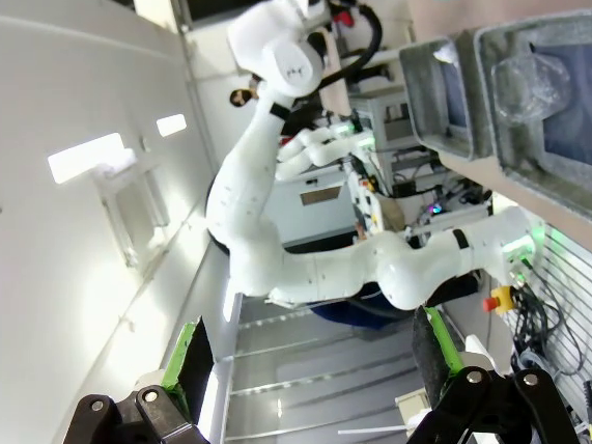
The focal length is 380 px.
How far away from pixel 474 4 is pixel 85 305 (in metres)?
2.281

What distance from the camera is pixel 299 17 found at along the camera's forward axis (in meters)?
0.549

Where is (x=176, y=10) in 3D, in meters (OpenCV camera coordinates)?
(-1.913, -3.379, 5.217)

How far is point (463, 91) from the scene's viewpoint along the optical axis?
0.536 metres

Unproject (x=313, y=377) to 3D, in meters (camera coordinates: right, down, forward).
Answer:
(0.194, 1.728, 3.990)

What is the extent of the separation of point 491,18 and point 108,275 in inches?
97.07

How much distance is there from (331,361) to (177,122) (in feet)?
11.267

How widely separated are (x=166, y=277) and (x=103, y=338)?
111.2 centimetres

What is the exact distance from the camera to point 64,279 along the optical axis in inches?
72.86

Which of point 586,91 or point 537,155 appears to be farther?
point 537,155

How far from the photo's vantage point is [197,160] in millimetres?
5023

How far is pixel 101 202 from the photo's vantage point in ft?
7.952

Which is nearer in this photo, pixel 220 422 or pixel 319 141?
pixel 319 141

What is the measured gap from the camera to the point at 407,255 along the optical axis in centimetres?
81.4

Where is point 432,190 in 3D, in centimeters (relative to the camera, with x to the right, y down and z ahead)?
(90.7, -21.1, 240.0)

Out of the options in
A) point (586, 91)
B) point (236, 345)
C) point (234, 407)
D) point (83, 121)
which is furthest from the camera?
point (236, 345)

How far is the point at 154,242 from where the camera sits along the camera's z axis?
3.112 meters

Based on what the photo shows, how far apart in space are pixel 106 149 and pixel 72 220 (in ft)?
2.660

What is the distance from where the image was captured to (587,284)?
591 millimetres

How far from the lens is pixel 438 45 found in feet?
2.131

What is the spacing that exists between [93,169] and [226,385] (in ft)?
8.140

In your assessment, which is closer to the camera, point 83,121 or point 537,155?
point 537,155

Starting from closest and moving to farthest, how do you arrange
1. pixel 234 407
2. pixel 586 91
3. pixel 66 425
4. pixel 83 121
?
pixel 586 91 < pixel 66 425 < pixel 83 121 < pixel 234 407
